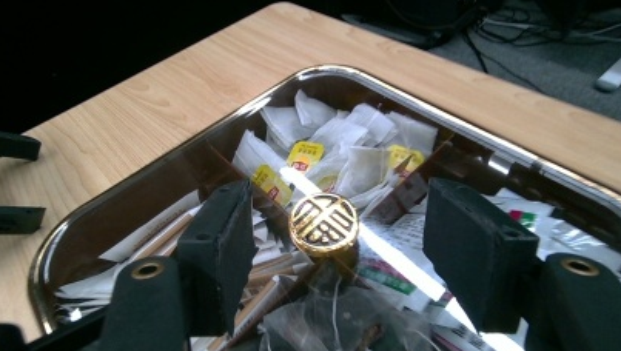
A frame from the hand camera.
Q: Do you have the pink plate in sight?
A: nope
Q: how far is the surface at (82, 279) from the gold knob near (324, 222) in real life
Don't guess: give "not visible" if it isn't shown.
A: around 0.153 m
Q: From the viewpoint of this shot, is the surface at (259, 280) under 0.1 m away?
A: nope
